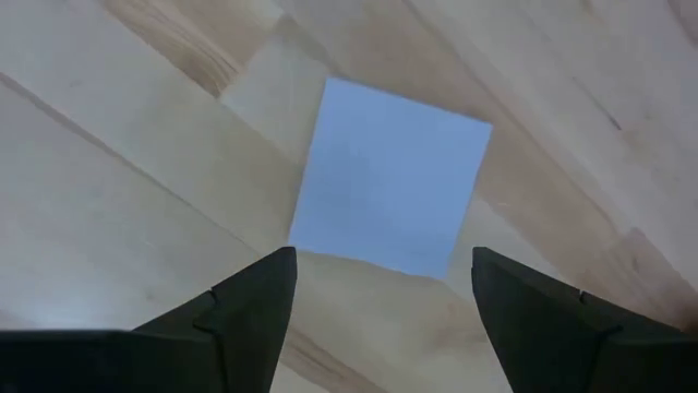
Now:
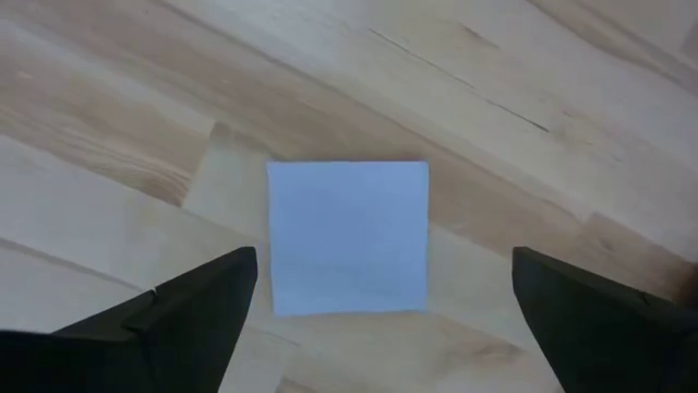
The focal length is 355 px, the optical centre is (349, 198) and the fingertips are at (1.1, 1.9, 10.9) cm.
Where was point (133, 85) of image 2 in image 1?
out of view
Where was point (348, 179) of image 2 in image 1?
[406, 120]
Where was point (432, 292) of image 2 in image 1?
[452, 264]
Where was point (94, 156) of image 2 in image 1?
[133, 9]
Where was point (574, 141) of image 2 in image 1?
[640, 145]
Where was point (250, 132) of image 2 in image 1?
[318, 38]
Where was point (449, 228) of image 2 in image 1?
[490, 202]
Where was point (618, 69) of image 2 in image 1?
out of view
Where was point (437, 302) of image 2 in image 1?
[452, 277]
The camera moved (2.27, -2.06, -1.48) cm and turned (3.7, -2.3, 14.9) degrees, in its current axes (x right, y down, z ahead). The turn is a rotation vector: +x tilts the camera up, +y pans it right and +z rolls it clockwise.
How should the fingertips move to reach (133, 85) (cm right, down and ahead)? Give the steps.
In image 1: out of view, so can't triangulate
Depth ≈ 14.8 cm
Right of the camera = (x - centre x) * depth / focal length = (133 - 349) * 14.8 / 355 = -9.0 cm
Down from the camera = (y - centre y) * depth / focal length = (85 - 198) * 14.8 / 355 = -4.7 cm
From the fingertips = (right, down, depth) - fingertips = (-9.0, -4.7, 14.8) - (1.1, 1.9, 10.9) = (-10.1, -6.6, 3.9) cm
Between the fingers? no
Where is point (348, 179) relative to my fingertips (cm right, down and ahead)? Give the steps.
In image 1: (406, 120)
Lens distortion: small
With the camera's turn undone = (406, 120) rotated by (-3.7, 2.3, -14.9) degrees = (401, 129)
Disparity in x = 401 - 348 = 53 px
Pixels from centre = 401 - 349 = 52 px
Depth = (focal length * move right - pixels from centre * move ahead) / disparity = (355 * 2.27 - 52 * (-1.48)) / 53 = (805.85 - (-76.96)) / 53 = 882.81 / 53 = 16.7 cm
Right of the camera = (x - centre x) * depth / focal length = (348 - 349) * 16.7 / 355 = 0.0 cm
Down from the camera = (y - centre y) * depth / focal length = (179 - 198) * 16.7 / 355 = -0.9 cm
From the fingertips = (right, down, depth) - fingertips = (0.0, -0.9, 16.7) - (1.1, 1.9, 10.9) = (-1.1, -2.8, 5.8) cm
Between the fingers? no
